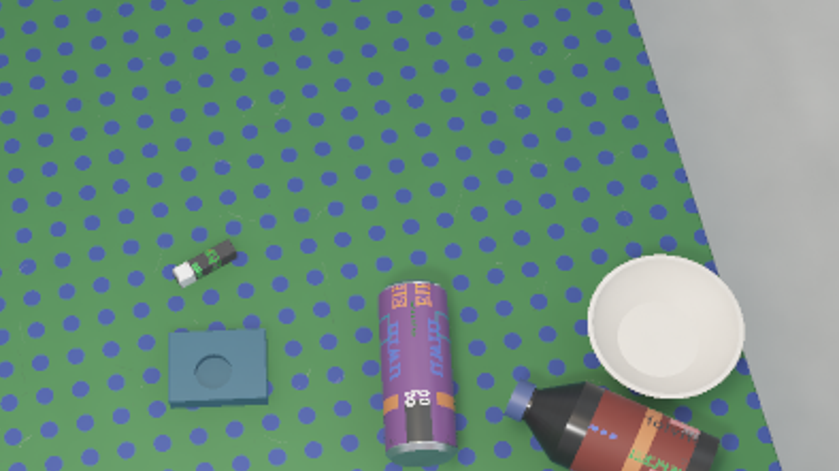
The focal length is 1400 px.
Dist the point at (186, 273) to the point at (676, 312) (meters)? 0.381 metres
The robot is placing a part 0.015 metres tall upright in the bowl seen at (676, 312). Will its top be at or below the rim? yep
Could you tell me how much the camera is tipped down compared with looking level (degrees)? 64 degrees
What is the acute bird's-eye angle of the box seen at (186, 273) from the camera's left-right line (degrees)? 32 degrees
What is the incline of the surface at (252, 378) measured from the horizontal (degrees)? 0 degrees
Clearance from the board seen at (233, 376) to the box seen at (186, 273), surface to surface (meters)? 0.043 metres
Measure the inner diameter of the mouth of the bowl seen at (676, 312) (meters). 0.109 metres
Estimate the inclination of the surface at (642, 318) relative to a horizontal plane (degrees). 1 degree
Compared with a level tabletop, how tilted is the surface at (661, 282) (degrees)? 46 degrees
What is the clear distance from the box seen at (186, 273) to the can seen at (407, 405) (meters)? 0.120 metres
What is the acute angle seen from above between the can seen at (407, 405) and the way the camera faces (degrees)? 8 degrees
